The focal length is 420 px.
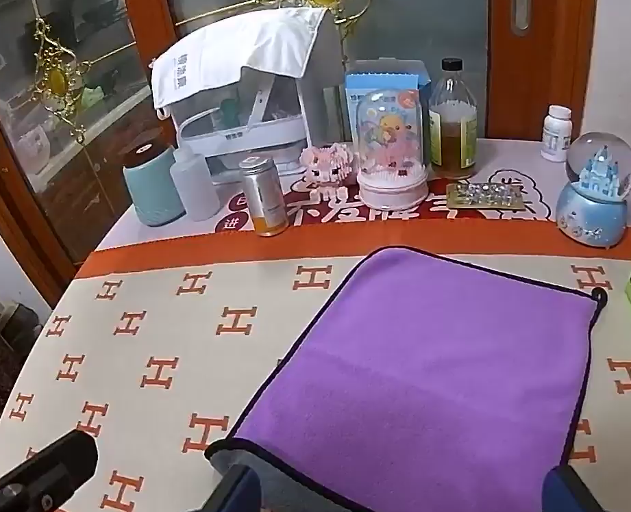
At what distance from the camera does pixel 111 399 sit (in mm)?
447

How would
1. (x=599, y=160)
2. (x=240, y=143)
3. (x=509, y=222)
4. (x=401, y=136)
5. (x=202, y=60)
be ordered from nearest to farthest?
1. (x=599, y=160)
2. (x=509, y=222)
3. (x=401, y=136)
4. (x=202, y=60)
5. (x=240, y=143)

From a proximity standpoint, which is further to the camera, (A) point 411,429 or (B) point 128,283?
(B) point 128,283

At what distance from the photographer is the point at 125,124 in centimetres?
102.3

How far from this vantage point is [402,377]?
0.377 meters

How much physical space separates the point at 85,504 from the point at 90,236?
108.0 centimetres

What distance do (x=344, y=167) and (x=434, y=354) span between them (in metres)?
0.351

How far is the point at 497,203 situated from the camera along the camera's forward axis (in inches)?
22.58

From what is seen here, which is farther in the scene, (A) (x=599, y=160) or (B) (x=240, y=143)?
(B) (x=240, y=143)

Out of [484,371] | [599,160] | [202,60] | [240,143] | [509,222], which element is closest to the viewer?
[484,371]

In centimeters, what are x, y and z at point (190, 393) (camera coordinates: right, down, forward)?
(-14.1, 14.0, 42.5)

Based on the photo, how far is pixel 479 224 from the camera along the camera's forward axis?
1.795 feet

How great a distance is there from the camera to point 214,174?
0.781 metres

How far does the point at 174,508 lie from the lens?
0.325 m

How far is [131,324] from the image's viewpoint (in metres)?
0.540

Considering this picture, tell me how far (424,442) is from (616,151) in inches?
16.58

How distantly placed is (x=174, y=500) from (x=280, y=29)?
0.639 m

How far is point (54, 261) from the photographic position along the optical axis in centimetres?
129.0

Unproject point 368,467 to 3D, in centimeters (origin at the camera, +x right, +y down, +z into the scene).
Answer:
(4.1, 17.5, 31.5)

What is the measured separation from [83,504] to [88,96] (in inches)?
37.90

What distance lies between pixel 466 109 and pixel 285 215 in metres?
0.312

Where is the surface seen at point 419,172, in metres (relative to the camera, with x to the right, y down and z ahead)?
(0.148, -0.127, 0.600)

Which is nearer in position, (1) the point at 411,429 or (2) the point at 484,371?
(1) the point at 411,429
